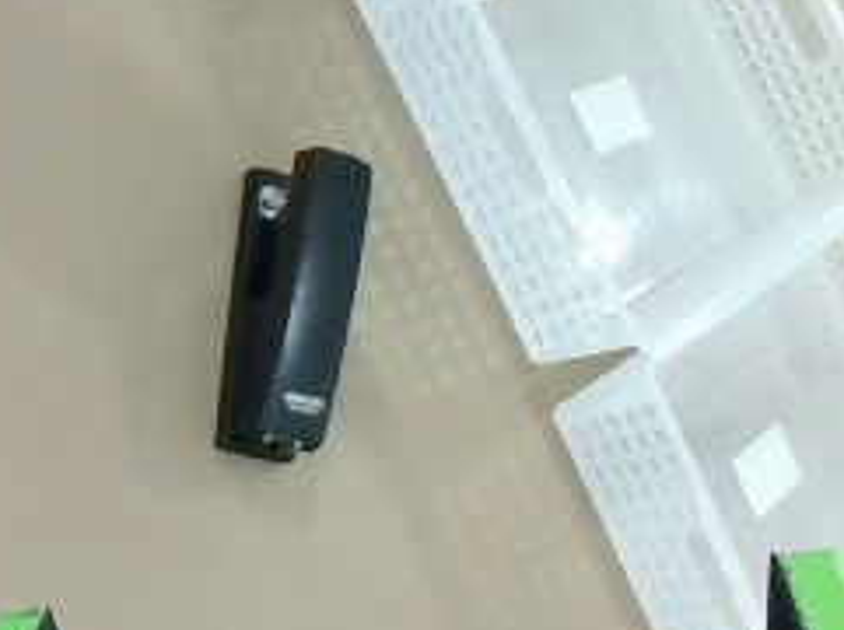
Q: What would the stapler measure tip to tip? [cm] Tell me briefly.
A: The actual length of the stapler is close to 11.6 cm.
